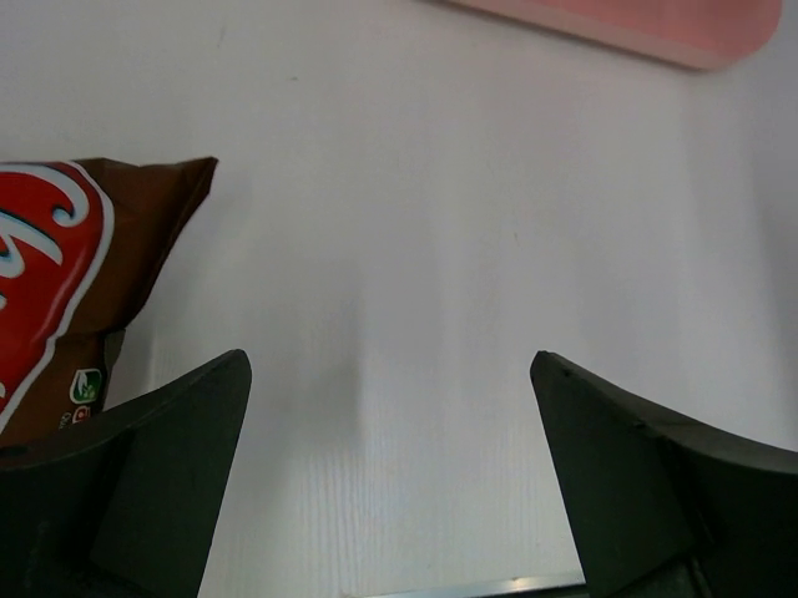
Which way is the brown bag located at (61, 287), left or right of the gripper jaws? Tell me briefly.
The answer is left.
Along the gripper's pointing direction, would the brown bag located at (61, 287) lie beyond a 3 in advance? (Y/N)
N
